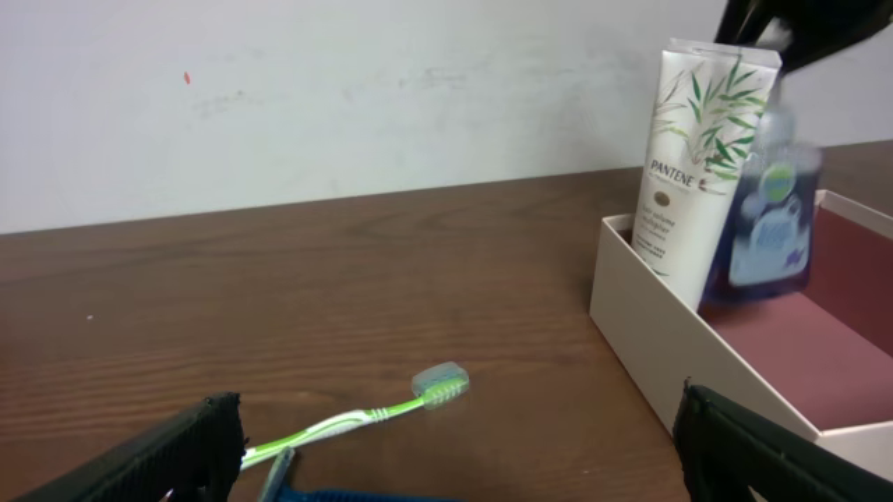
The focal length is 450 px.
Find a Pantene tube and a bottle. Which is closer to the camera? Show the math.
Pantene tube: pixel (717, 77), depth ≈ 23.1 cm
Bottle: pixel (763, 250), depth ≈ 29.1 cm
Compare the depths: 23.1 < 29.1
Closer: Pantene tube
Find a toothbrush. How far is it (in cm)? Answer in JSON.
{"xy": [441, 382], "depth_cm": 31.7}
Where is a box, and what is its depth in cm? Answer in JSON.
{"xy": [791, 353], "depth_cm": 33.2}
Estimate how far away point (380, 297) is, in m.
0.422
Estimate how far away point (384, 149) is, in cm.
59.2
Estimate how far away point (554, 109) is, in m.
0.597
